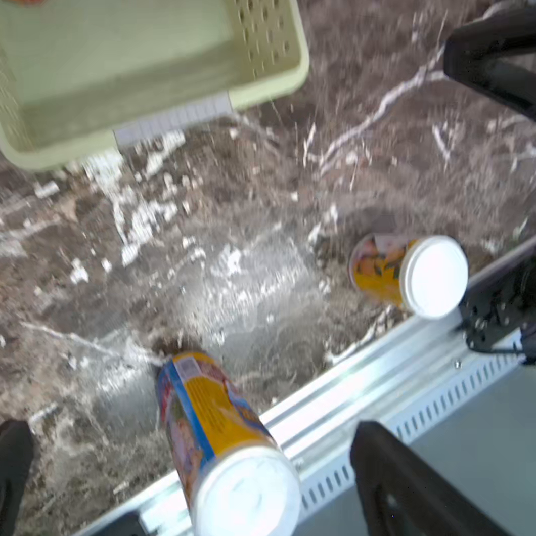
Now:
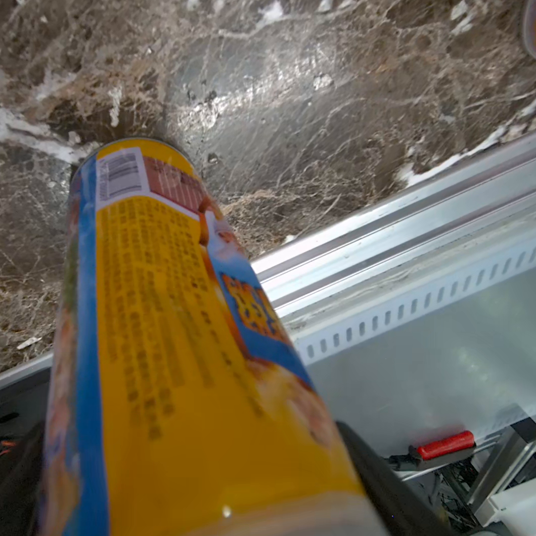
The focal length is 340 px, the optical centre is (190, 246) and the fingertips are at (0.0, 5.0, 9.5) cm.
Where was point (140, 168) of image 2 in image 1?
[195, 364]
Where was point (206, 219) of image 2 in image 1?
[226, 383]
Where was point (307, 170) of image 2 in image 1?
[274, 359]
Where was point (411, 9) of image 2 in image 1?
[300, 287]
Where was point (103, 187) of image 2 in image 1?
[182, 373]
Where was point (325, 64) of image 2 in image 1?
[270, 311]
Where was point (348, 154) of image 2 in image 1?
[293, 349]
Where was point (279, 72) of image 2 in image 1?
[249, 317]
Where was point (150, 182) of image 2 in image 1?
[201, 370]
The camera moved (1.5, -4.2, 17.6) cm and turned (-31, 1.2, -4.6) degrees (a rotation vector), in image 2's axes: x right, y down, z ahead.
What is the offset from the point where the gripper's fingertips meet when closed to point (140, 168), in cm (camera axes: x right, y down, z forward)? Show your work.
Match in image 1: (195, 364)
Lens distortion: small
Corrected for the turn = (195, 364) rotated by (31, -1.2, 4.6) degrees = (186, 175)
Shift in x = 186 - 140 = 46 px
Pixels from centre = 186 - 190 = -4 px
Depth = (focal length * move right - pixels from centre * move ahead) / shift = (340 * 1.5 - (-4) * 17.6) / 46 = (510 - (-70.4)) / 46 = 580.4 / 46 = 12.6 cm
Right of the camera ~ -1.8 cm
Down from the camera ~ -2.7 cm
Offset = (right, down, depth) - fingertips = (-1.8, -2.7, 12.6) - (0.0, 5.0, 9.5) = (-1.8, -7.7, 3.1) cm
Between the fingers? no
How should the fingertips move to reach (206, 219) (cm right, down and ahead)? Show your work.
Match in image 1: (226, 383)
Lens distortion: small, but non-square pixels can throw off triangulation
Estimated depth ~ 11.2 cm
Right of the camera = (x - centre x) * depth / focal length = (206 - 190) * 11.2 / 340 = 0.5 cm
Down from the camera = (y - centre y) * depth / focal length = (219 - 246) * 11.2 / 340 = -0.9 cm
Offset = (right, down, depth) - fingertips = (0.5, -0.9, 11.2) - (0.0, 5.0, 9.5) = (0.5, -5.9, 1.7) cm
Between the fingers? no
